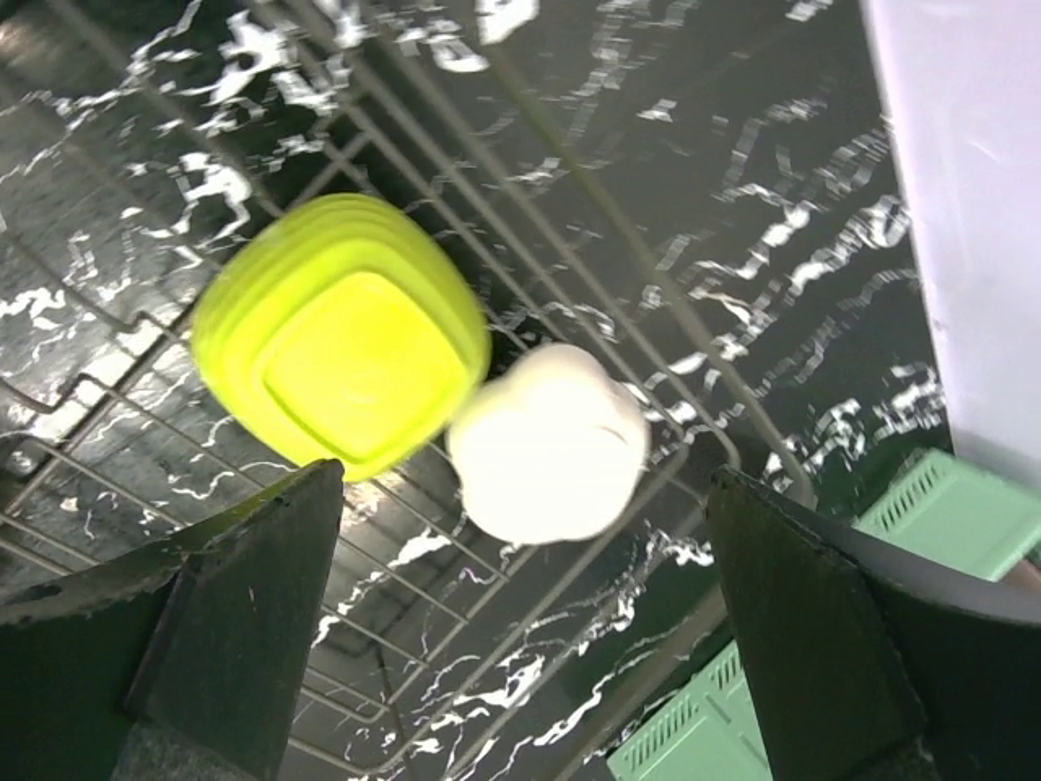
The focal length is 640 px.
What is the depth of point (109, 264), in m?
0.240
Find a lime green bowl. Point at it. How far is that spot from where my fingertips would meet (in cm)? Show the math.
Where the fingertips would meet: pixel (519, 480), depth ~ 14.9 cm
Lime green bowl: pixel (342, 340), depth ~ 21.1 cm
Forward = object depth - fingertip depth = 21.1 - 14.9 = 6.2 cm
Right of the fingertips ~ -5.9 cm
Down from the fingertips ~ -3.8 cm
Straight-line distance = sqrt(forward**2 + right**2 + down**2) = sqrt(6.2**2 + (-5.9)**2 + (-3.8)**2) = 9.4 cm
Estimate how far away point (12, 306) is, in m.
0.233
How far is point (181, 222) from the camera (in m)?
0.244
